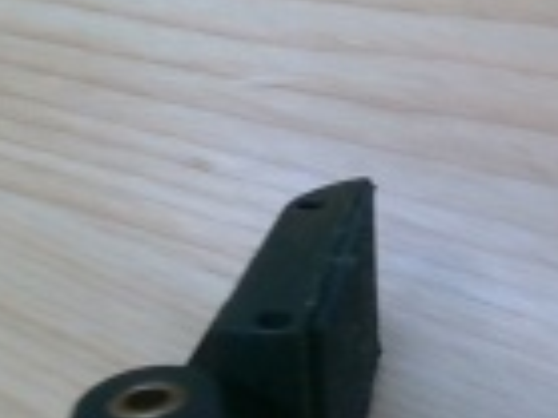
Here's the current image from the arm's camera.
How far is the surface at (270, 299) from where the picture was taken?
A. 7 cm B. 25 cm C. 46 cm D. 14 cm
A
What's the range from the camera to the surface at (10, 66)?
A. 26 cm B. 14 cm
B
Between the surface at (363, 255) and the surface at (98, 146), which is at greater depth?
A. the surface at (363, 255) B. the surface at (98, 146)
B
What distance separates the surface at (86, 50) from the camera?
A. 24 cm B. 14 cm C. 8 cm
B
